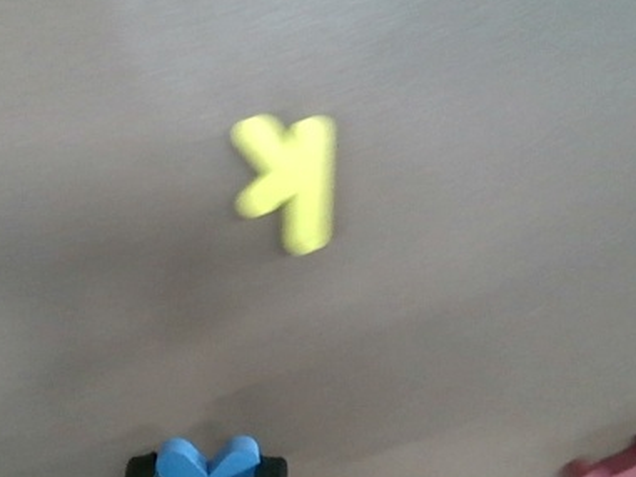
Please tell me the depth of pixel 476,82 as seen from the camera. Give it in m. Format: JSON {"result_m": 0.170}
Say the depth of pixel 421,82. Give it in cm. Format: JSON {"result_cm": 16.8}
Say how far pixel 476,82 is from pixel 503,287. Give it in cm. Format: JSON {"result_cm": 5.5}
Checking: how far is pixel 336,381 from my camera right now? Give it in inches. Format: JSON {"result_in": 7.1}
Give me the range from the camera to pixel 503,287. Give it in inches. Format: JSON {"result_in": 7.2}
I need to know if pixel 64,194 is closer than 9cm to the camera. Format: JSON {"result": false}
